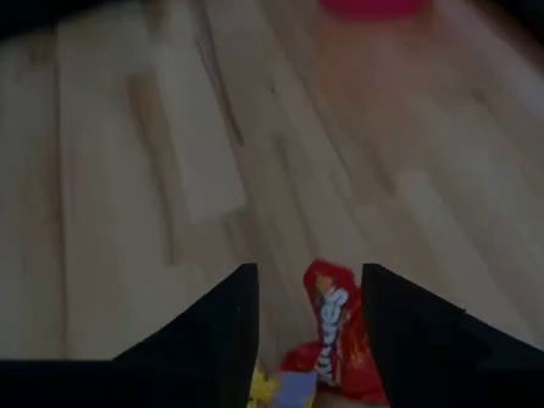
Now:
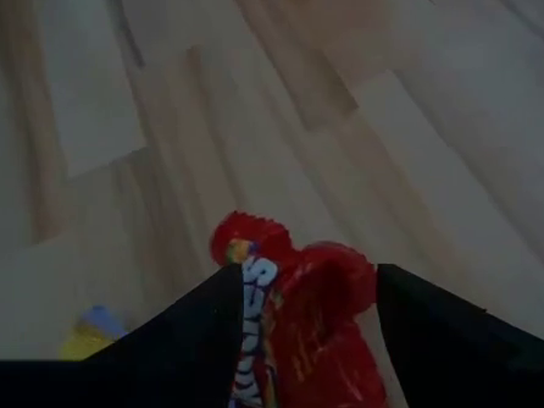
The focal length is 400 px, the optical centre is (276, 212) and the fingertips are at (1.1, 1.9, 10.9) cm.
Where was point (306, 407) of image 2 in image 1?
[356, 384]
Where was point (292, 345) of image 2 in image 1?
[350, 344]
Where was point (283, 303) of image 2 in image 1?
[350, 317]
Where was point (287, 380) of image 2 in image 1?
[347, 365]
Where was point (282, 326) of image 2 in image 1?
[347, 332]
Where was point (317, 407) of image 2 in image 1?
[363, 385]
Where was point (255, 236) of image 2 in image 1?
[334, 274]
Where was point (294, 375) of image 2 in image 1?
[351, 363]
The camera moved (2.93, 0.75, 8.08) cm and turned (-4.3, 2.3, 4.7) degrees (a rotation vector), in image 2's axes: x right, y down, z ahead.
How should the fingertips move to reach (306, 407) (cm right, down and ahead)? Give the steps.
In image 1: (356, 384)
Lens distortion: small
Corrected for the turn = (356, 384) rotated by (4.3, -2.3, -4.7) degrees = (350, 342)
Shift in y = 342 - 407 = -65 px
Pixels from centre = 342 - 212 = 130 px
Depth = (focal length × move down - pixels from centre × move ahead) / shift = (400 × 0.75 - 130 × 8.08) / (-65) = (300 - 1050.4) / (-65) = -750.4 / (-65) = 11.5 cm
Right of the camera = (x - centre x) × depth / focal length = (306 - 276) × 11.5 / 400 = 0.9 cm
Down from the camera = (y - centre y) × depth / focal length = (407 - 212) × 11.5 / 400 = 5.6 cm
Offset = (right, down, depth) - fingertips = (0.9, 5.6, 11.5) - (1.1, 1.9, 10.9) = (-0.2, 3.7, 0.6) cm
Between the fingers? no
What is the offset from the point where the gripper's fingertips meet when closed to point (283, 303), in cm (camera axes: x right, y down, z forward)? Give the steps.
In image 1: (350, 317)
Lens distortion: small
Corrected for the turn = (350, 317) rotated by (4.3, -2.3, -4.7) degrees = (339, 279)
Shift in x = 339 - 283 = 56 px
Pixels from centre = 339 - 276 = 63 px
Depth = (focal length × move right - pixels from centre × move ahead) / shift = (400 × 2.93 - 63 × 8.08) / 56 = (1172 - 509.04) / 56 = 662.96 / 56 = 11.8 cm
Right of the camera = (x - centre x) × depth / focal length = (283 - 276) × 11.8 / 400 = 0.2 cm
Down from the camera = (y - centre y) × depth / focal length = (303 - 212) × 11.8 / 400 = 2.7 cm
Offset = (right, down, depth) - fingertips = (0.2, 2.7, 11.8) - (1.1, 1.9, 10.9) = (-0.9, 0.8, 0.9) cm
Between the fingers? maybe
